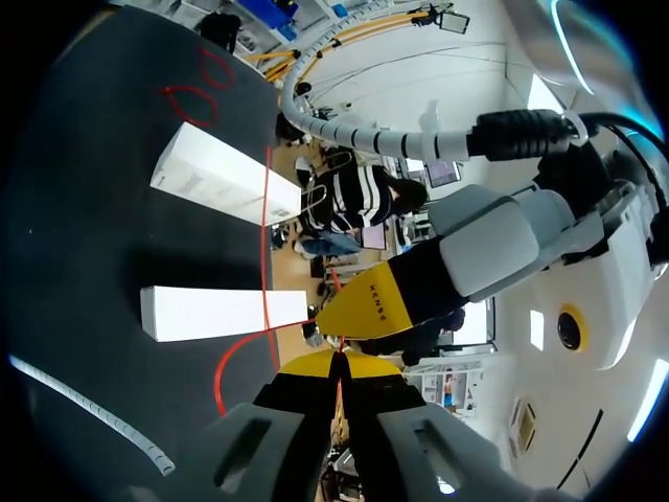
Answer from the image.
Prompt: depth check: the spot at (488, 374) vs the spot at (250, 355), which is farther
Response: The spot at (488, 374).

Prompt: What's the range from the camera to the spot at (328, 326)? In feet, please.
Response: Around 0.3 ft.

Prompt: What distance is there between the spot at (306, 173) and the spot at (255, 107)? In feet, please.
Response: Around 5.4 ft.

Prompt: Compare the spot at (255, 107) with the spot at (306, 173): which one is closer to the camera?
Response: The spot at (255, 107).

